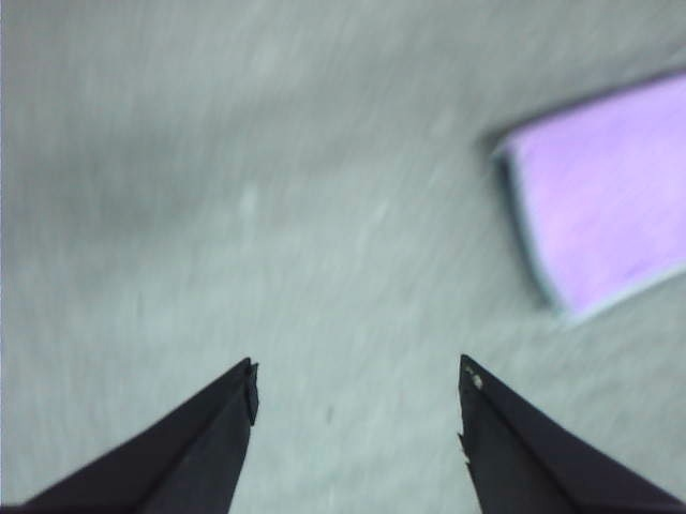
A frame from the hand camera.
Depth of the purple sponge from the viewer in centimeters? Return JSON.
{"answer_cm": 30.4}
